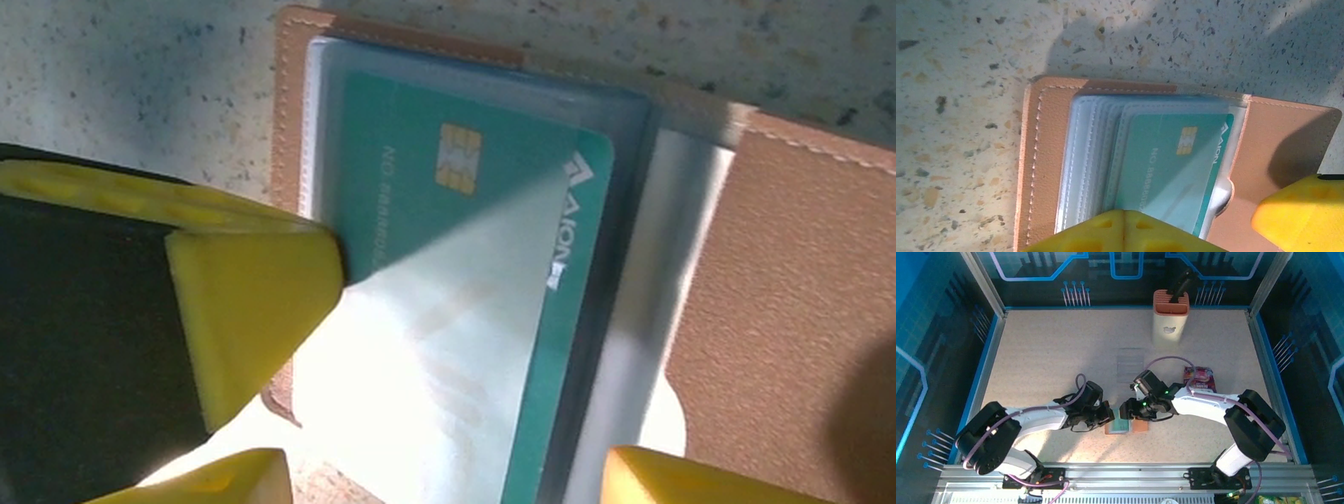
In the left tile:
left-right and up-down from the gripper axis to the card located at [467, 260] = Right by 0.2 inches and up by 0.6 inches
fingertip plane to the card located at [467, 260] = 1.4 inches
